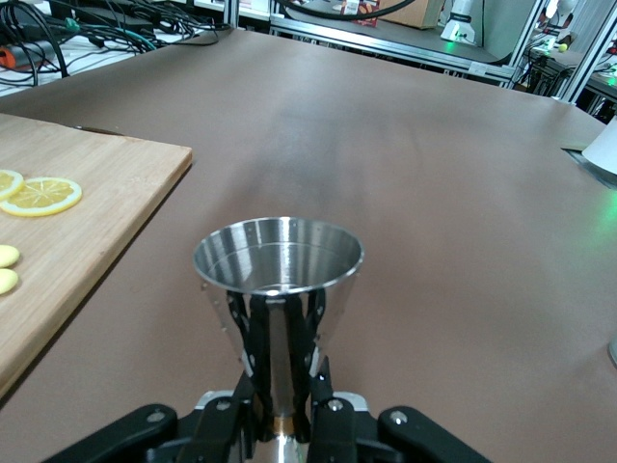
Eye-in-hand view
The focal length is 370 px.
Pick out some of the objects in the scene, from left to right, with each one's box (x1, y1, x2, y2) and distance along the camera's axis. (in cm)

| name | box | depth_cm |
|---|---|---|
| wooden cutting board | [0, 114, 192, 397] | 35.9 |
| yellow lemon slice | [0, 177, 82, 217] | 31.3 |
| yellow lemon slice | [0, 170, 24, 201] | 31.7 |
| pale yellow candy | [0, 268, 18, 295] | 23.4 |
| pale yellow candy | [0, 245, 20, 268] | 24.8 |

